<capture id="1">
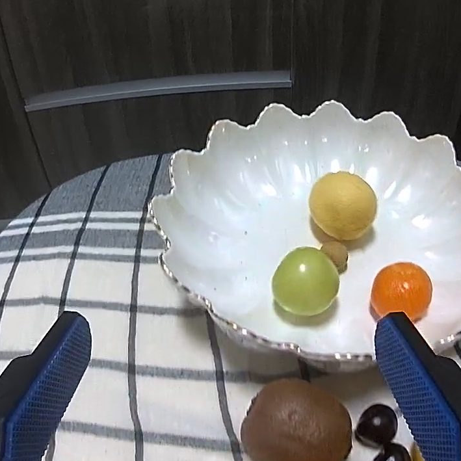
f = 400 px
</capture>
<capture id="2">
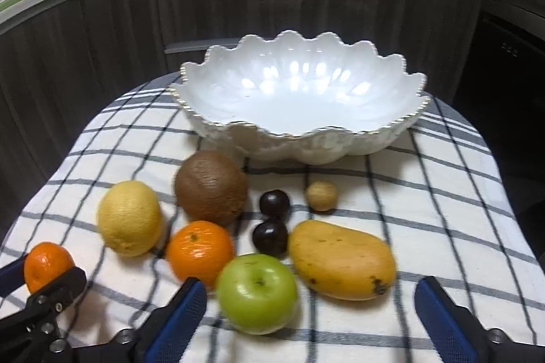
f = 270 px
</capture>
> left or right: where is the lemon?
Left
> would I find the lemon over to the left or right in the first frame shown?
Right
